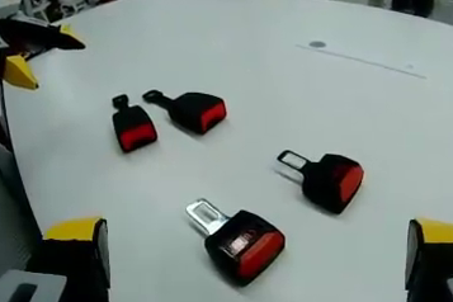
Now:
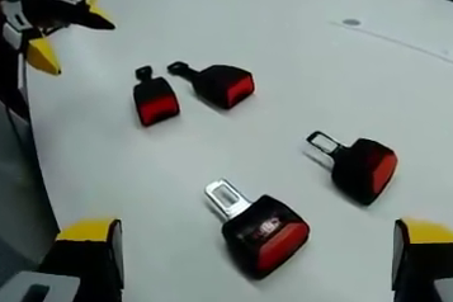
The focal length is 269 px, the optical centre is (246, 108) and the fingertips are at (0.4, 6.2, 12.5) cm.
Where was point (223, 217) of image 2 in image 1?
[205, 233]
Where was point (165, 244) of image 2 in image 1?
[152, 260]
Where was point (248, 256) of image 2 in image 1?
[230, 266]
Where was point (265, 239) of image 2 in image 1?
[245, 248]
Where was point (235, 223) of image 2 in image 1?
[216, 237]
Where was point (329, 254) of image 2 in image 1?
[305, 261]
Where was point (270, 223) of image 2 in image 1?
[249, 234]
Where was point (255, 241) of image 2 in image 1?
[236, 251]
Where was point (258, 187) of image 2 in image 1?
[234, 204]
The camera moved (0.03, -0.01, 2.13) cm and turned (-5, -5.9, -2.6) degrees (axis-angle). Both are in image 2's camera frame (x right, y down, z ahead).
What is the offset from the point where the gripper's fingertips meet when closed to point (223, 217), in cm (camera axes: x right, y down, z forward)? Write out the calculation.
Same point in image 1: (205, 233)
Lens distortion: too large to triangulate
Estimated depth: about 20.9 cm
Right of the camera: about -1.9 cm
Down from the camera: about 9.1 cm
Offset = (right, down, depth) - fingertips = (-1.9, 9.1, 20.9) - (0.4, 6.2, 12.5) = (-2.3, 2.9, 8.4) cm
Between the fingers? no
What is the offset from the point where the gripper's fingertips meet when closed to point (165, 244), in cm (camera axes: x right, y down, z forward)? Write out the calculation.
Same point in image 1: (152, 260)
Lens distortion: too large to triangulate
Estimated depth: about 18.9 cm
Right of the camera: about -6.5 cm
Down from the camera: about 11.0 cm
Offset = (right, down, depth) - fingertips = (-6.5, 11.0, 18.9) - (0.4, 6.2, 12.5) = (-6.9, 4.8, 6.4) cm
Between the fingers? no
